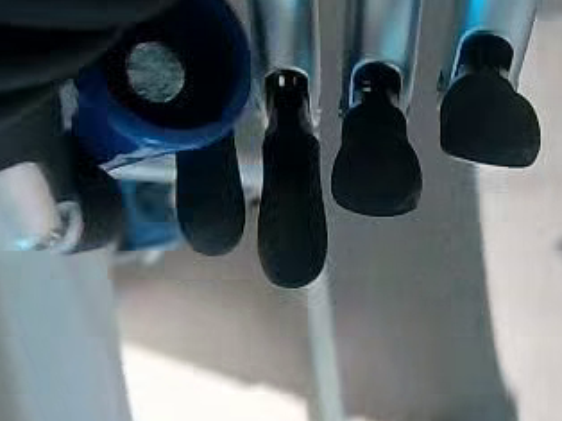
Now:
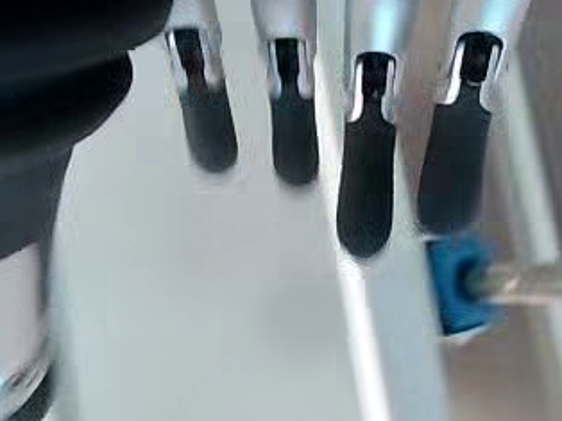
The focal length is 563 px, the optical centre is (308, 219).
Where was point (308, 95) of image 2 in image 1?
moved
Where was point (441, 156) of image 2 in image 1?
moved
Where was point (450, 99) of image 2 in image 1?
moved
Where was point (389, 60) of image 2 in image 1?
moved
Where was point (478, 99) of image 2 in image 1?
moved
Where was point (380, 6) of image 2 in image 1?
moved
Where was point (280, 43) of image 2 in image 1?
on the gripper
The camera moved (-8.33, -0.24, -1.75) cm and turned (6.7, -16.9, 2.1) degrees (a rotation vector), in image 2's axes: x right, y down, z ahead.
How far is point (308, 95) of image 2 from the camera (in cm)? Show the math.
Match in image 1: it moved, so can't triangulate
Estimated depth ≈ 14.6 cm
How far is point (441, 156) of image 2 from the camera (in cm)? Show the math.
Match in image 1: it moved, so can't triangulate
Estimated depth ≈ 13.3 cm
